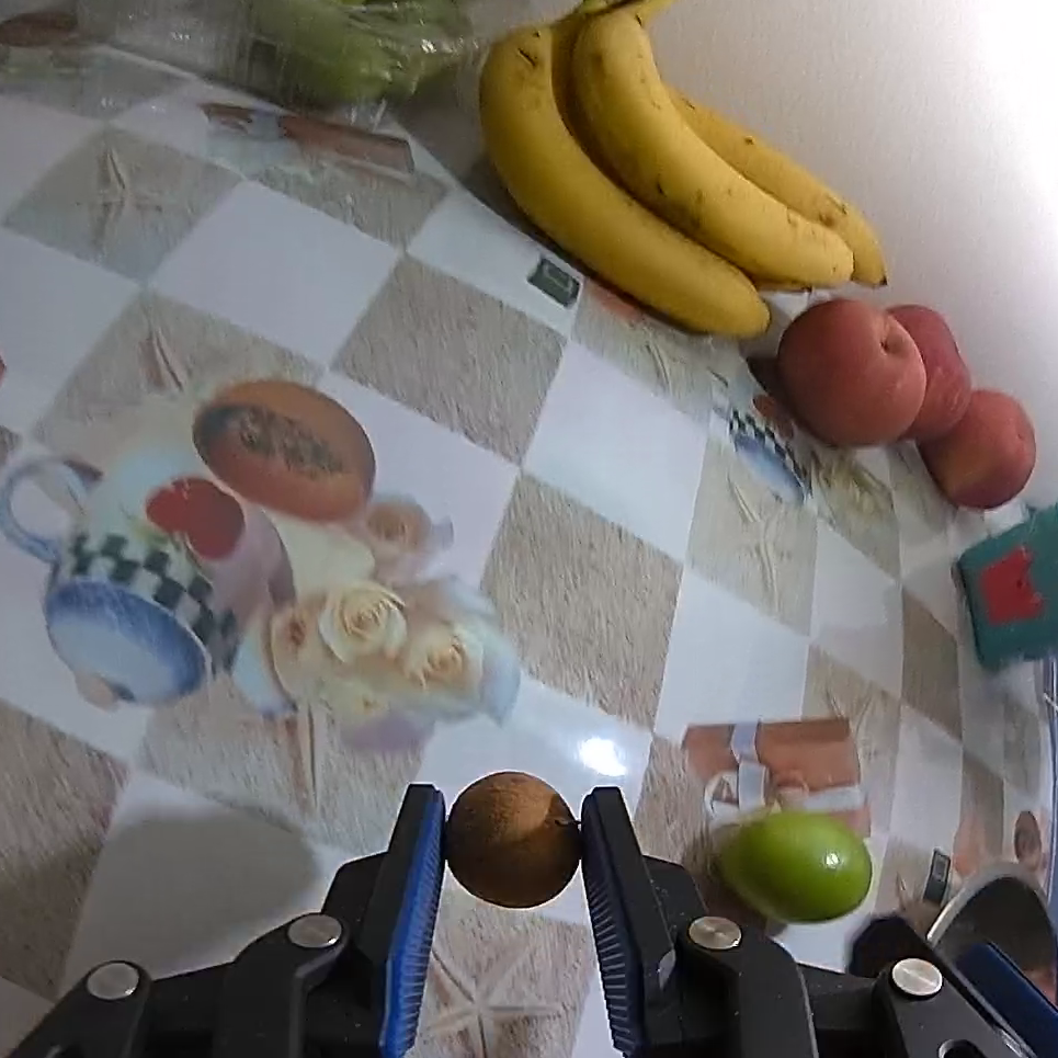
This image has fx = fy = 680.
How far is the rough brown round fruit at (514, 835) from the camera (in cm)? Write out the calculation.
Physical span: about 2.4 cm
Edge pixels: (493, 904), (533, 775)
Apparent span = sqrt((533 - 493)^2 + (904 - 775)^2) = 135 px
Depth = focal length * physical span / apparent span = 680 * 2.4 / 135 = 12.1 cm
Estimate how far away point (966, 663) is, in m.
0.309
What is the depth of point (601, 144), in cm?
21.7
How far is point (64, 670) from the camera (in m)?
0.133
